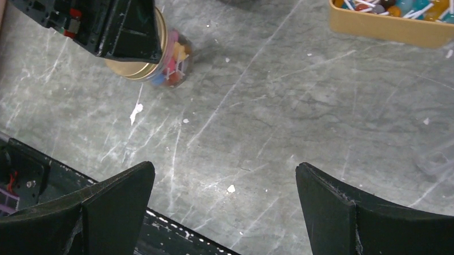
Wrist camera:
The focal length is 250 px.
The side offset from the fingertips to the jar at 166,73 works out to 7.8 centimetres left.
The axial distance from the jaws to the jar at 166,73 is 17.2 centimetres.
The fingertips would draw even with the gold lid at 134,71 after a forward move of 14.2 centimetres.
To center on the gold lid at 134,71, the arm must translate left.
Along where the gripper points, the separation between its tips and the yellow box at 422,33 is 12.9 centimetres.
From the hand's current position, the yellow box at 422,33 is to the right.
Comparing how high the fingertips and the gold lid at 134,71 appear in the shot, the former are lower.
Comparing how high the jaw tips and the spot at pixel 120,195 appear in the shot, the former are higher.
